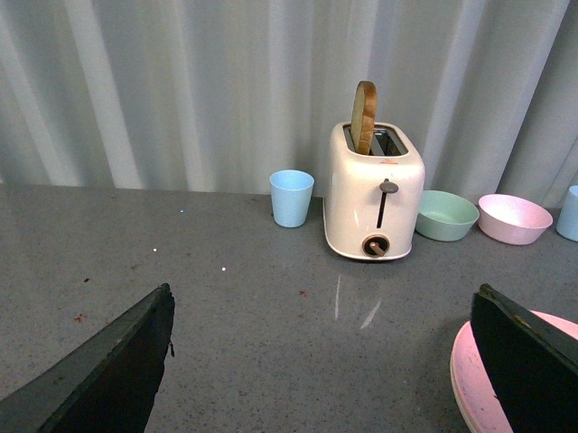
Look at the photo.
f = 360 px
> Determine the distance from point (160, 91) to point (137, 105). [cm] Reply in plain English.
I'd say 5.3 centimeters.
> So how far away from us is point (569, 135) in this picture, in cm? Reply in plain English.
Somewhere near 63.2 centimeters.
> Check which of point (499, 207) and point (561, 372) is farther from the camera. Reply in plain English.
The more distant is point (499, 207).
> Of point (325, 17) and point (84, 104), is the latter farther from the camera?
yes
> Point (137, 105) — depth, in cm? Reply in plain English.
68.0 centimeters from the camera.
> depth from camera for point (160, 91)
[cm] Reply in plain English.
Looks like 67.1 centimeters.
